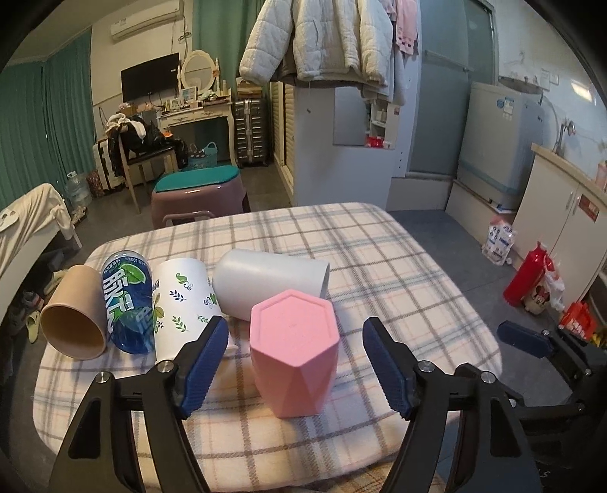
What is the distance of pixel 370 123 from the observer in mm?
1282

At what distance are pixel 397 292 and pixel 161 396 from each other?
0.864ft

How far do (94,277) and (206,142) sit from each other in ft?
7.752

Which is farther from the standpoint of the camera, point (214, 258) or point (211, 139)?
point (211, 139)

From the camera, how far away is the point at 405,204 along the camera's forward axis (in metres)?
1.459

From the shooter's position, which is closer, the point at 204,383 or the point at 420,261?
the point at 204,383

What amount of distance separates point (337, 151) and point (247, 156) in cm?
127.0

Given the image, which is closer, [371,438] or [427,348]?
[371,438]

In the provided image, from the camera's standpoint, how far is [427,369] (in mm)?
70

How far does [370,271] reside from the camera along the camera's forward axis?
0.951 ft

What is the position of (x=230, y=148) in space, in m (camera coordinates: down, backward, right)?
(-1.080, -2.022, -0.618)

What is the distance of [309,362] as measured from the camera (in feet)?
0.350

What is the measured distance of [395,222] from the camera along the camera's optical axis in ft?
1.247

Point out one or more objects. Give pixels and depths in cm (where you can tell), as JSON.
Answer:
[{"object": "blue bottle", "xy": [127, 300], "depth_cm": 16.6}, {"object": "pink faceted cup", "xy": [294, 353], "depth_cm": 10.9}, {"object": "white cup", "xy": [266, 281], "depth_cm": 19.1}, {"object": "plaid tablecloth", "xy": [379, 266], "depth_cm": 29.8}, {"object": "leaf-print cup", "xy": [182, 303], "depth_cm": 15.6}, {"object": "tan cup", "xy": [74, 322]}]

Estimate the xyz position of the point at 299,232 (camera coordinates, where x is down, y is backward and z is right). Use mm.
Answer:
(-42, -359, 7)

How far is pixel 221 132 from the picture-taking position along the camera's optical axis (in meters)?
2.037

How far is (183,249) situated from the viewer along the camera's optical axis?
13.04 inches

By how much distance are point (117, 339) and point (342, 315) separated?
228 millimetres
